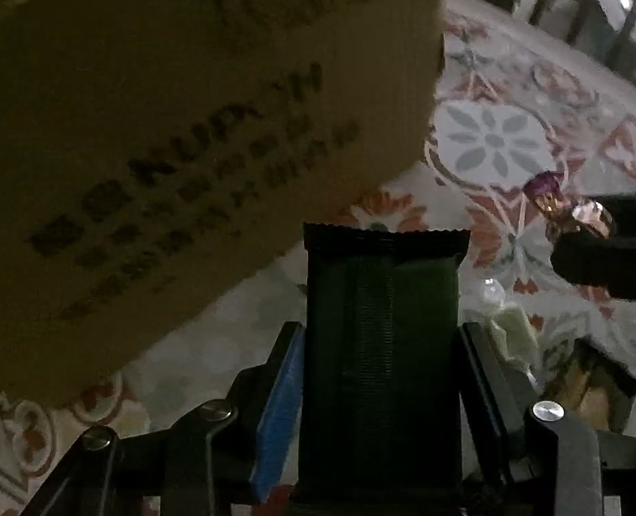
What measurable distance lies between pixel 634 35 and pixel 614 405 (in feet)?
1.405

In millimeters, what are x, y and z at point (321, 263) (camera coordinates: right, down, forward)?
(1, 2, 128)

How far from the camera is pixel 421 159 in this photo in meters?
0.213

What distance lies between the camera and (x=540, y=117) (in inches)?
8.64

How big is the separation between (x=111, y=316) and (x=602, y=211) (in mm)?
182

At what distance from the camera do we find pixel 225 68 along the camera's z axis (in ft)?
0.326

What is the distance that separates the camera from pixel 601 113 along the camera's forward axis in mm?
217

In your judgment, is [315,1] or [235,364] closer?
[315,1]

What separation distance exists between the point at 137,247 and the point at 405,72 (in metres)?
0.115

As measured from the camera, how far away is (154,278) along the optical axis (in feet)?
0.476

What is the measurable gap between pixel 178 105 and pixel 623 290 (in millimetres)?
137

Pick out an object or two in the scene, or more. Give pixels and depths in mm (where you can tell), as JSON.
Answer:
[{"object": "dark green snack packet", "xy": [381, 349], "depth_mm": 113}, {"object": "pale clear-wrapped snack", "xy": [504, 322]}]

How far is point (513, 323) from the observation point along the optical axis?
0.158 metres

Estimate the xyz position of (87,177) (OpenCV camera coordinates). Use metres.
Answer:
(-0.062, -0.020, 0.097)

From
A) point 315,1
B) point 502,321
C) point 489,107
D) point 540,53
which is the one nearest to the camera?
point 315,1

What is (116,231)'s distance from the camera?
11.8 centimetres

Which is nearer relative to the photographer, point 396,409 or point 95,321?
point 396,409

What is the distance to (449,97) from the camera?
0.771 ft
